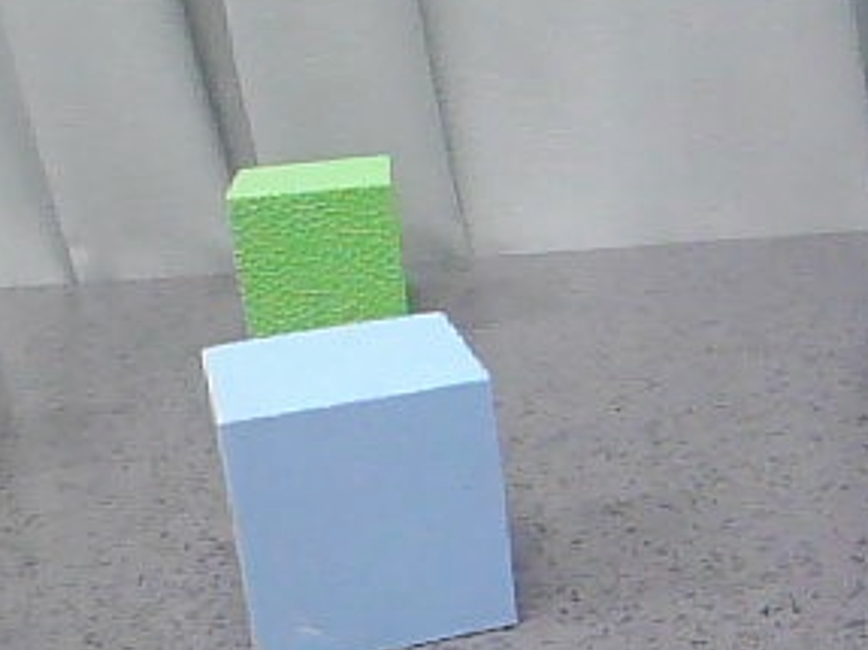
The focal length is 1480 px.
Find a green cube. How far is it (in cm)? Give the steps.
Position in the image: (316, 228)
Edge pixels: (238, 255), (397, 231)
Size in the image = √((397 - 238)² + (255 - 231)²) = 161 px
Real size ≈ 5.9 cm
Distance from the camera = focal length · real size / size in the image = 1480 · 5.9 / 161 = 54.2 cm
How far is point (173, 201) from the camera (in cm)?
68.3
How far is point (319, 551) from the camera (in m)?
0.33
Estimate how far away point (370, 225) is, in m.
0.56
